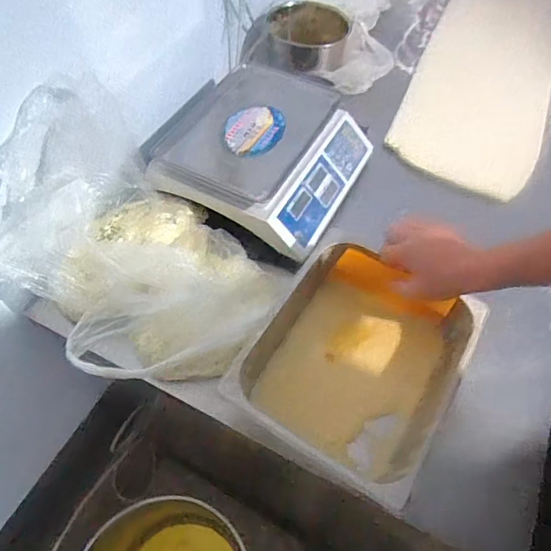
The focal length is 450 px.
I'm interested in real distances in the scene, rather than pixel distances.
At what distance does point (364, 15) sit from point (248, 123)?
2.922 feet

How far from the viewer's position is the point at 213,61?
1.077m

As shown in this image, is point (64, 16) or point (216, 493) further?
point (216, 493)

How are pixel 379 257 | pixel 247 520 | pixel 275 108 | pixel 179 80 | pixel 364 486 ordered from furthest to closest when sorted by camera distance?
pixel 247 520
pixel 179 80
pixel 275 108
pixel 379 257
pixel 364 486

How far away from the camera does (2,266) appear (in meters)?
0.631

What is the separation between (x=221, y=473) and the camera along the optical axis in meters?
1.383

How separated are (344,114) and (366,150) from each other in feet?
0.276

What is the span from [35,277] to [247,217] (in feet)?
1.106

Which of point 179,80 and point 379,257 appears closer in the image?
point 379,257

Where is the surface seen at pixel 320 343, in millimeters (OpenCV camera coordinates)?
(70, 107, 715)

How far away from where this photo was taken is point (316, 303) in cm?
70.7

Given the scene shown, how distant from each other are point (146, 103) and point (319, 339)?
2.367 feet

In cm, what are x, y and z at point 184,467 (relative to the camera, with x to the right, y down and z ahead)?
(-27.6, 58.5, 138.1)

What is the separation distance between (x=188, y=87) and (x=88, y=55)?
0.224 m

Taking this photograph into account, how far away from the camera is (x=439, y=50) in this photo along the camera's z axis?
1.216 meters

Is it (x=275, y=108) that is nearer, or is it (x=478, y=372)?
(x=478, y=372)

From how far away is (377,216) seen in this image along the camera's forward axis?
41.84 inches

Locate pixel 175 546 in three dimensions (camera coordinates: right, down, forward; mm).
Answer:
(-272, 738, 1236)

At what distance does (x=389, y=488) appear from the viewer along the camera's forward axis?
1.721 feet

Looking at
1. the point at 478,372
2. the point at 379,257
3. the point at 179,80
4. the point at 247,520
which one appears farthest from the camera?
the point at 247,520

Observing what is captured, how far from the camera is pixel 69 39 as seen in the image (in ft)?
3.175

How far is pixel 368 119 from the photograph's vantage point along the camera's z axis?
113.1 cm

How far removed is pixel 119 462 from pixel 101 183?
3.152 ft
